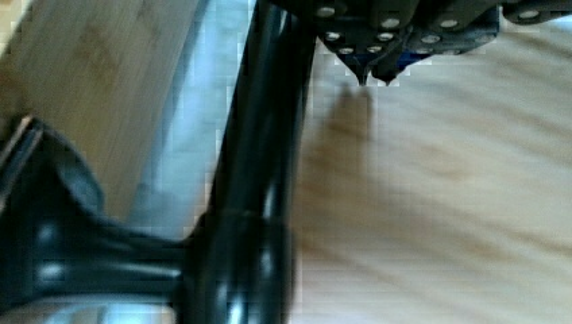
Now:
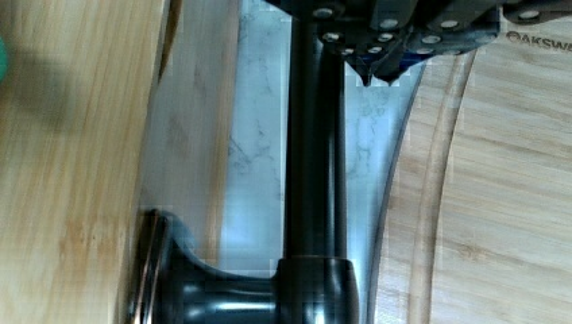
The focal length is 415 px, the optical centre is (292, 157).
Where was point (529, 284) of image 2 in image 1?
[350, 295]
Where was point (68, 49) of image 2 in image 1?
out of view
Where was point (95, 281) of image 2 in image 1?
out of view
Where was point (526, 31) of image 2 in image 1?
hidden
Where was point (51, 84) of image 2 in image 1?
out of view
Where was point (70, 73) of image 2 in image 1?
out of view
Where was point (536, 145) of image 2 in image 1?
[396, 141]
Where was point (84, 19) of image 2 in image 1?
out of view
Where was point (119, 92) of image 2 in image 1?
out of view
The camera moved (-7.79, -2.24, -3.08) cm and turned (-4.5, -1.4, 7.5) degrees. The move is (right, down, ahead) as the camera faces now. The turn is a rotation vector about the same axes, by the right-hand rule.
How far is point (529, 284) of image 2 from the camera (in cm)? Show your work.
Same point in image 1: (350, 295)
Lens distortion: small
Corrected for the turn = (350, 295) rotated by (4.5, 1.4, -7.5) degrees = (374, 251)
Shift in x = 374 - 529 = -155 px
Pixels from centre = 374 - 292 = 82 px
Depth = (focal length * move right - pixels from centre * move ahead) / shift = (415 * (-7.79) - 82 * (-3.08)) / (-155) = (-3232.85 - (-252.56)) / (-155) = -2980.29 / (-155) = 19.2 cm
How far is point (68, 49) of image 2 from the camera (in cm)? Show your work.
Same point in image 1: out of view, so can't triangulate
Estimated depth ~ 11.3 cm
